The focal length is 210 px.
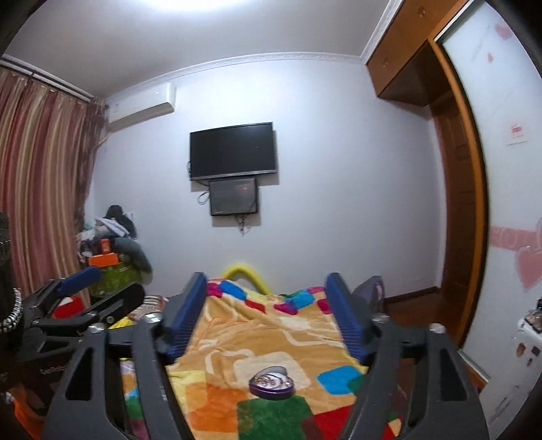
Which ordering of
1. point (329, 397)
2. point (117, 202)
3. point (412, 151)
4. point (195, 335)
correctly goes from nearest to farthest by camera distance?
point (329, 397) → point (195, 335) → point (412, 151) → point (117, 202)

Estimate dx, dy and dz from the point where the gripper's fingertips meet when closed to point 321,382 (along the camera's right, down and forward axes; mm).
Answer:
(133, 334, 244)

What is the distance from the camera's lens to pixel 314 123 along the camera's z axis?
1647 mm

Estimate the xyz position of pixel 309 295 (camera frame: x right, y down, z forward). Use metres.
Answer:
(0.227, 0.355, 0.988)

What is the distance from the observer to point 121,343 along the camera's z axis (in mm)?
71

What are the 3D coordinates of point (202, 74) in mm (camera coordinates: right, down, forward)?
(-632, -1532, 1683)

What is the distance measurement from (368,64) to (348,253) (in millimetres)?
1948

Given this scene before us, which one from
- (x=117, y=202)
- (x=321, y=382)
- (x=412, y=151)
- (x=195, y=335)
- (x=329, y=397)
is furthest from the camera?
(x=117, y=202)

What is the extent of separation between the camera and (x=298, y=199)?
1.70 meters

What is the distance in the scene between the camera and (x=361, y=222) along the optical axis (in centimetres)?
167.7

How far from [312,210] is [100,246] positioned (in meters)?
1.82

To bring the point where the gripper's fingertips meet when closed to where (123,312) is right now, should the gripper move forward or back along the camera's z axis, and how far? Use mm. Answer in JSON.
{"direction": "back", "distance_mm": 23}

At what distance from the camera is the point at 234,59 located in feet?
5.40

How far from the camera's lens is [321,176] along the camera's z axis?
167.4 centimetres

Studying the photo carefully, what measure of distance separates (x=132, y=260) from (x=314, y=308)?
5.385 feet

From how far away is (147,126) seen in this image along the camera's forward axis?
1754 millimetres

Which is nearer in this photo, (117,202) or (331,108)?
(331,108)

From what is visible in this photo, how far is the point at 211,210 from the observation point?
1667 mm

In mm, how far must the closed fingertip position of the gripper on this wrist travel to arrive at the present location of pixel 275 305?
961

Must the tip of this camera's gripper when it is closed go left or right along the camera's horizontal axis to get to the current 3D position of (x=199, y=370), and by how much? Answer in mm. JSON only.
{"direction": "left", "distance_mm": 161}

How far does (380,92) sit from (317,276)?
184.6 centimetres

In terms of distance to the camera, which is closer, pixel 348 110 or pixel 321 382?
pixel 321 382

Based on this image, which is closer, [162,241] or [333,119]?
[333,119]

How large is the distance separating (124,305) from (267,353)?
522 millimetres

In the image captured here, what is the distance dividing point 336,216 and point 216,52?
201.1 cm

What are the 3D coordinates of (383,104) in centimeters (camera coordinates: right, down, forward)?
(118.7, -118.6, 158.0)

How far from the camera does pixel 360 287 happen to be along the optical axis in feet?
5.21
